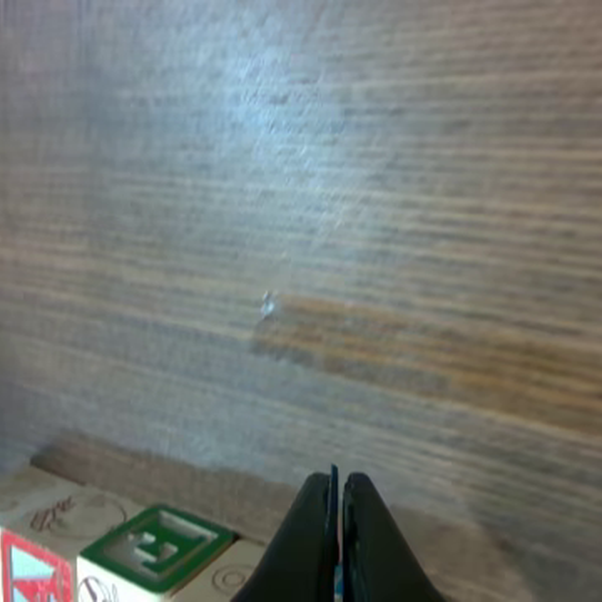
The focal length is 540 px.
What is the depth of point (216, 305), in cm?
14.4
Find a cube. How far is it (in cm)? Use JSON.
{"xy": [137, 566], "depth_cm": 13.4}
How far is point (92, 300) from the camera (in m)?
0.164
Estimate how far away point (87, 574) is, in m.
0.134
